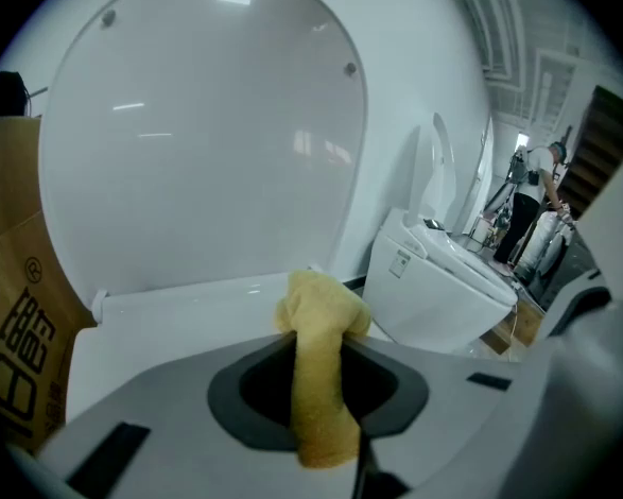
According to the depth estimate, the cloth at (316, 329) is 93 millimetres from the camera.
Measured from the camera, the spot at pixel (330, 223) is 221 millimetres away.
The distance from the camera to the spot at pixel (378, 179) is 590 millimetres.
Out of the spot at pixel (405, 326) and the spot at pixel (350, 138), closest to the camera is the spot at pixel (350, 138).
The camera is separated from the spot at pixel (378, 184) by 602 millimetres.
